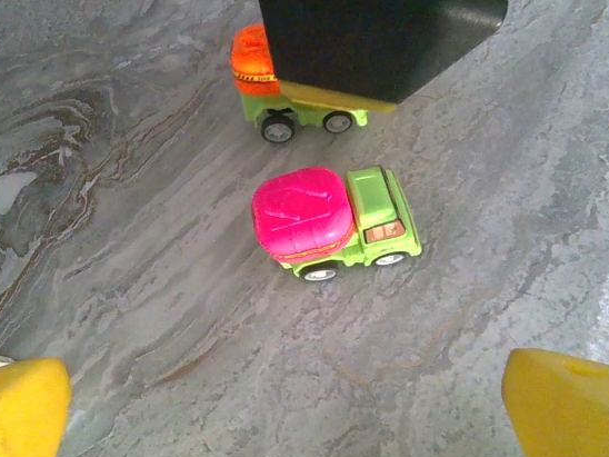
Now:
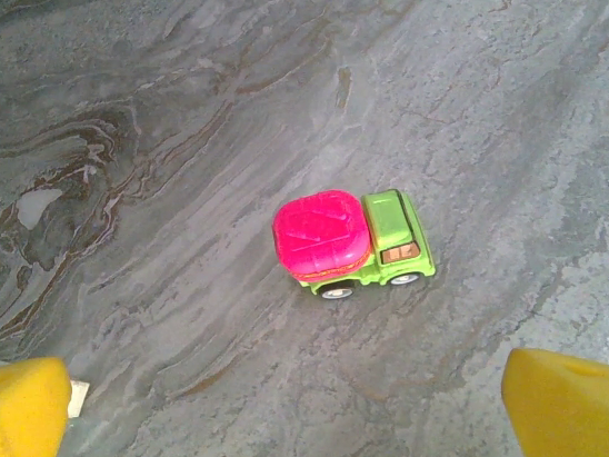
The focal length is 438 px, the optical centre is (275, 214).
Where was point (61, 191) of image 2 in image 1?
[35, 174]
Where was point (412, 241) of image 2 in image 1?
[397, 219]
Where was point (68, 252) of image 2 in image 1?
[43, 237]
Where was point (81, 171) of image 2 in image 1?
[56, 153]
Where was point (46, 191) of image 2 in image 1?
[19, 175]
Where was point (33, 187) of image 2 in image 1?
[7, 170]
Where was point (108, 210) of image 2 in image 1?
[84, 193]
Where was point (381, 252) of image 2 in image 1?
[364, 231]
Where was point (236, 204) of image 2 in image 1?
[216, 184]
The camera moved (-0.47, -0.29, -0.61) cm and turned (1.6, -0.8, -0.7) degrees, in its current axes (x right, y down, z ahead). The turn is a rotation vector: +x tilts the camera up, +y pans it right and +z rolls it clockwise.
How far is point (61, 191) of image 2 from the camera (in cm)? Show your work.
Match in image 1: (35, 174)
Lens distortion: small
With the camera's turn undone = (35, 174) rotated by (-1.6, 0.8, 0.7) degrees = (44, 184)
Disparity in x = 44 - 61 = -17 px
Pixels from centre = 44 - 275 = -231 px
Depth = (focal length * move right - pixels from centre * move ahead) / disparity = (438 * (-0.47) - (-231) * (-0.61)) / (-17) = (-205.86 - 140.91) / (-17) = -346.77 / (-17) = 20.4 cm
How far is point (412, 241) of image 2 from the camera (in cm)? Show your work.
Match in image 1: (397, 219)
Lens distortion: small
With the camera's turn undone = (397, 219) rotated by (-1.6, 0.8, 0.7) degrees = (404, 233)
Disparity in x = 404 - 412 = -8 px, too small to triangulate
Depth ≈ 13.3 cm
